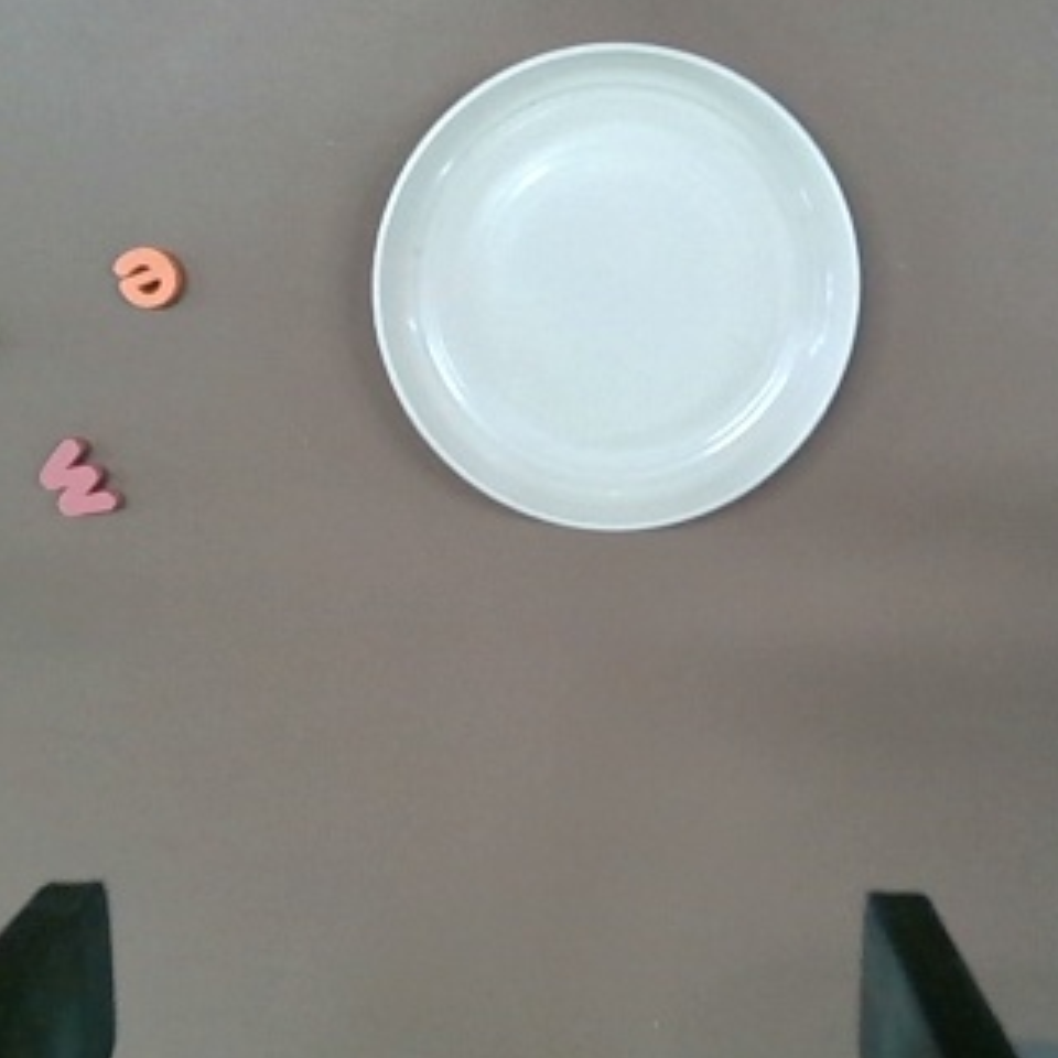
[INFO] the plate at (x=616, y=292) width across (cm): 19.8
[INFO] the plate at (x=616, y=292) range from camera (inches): 21.3
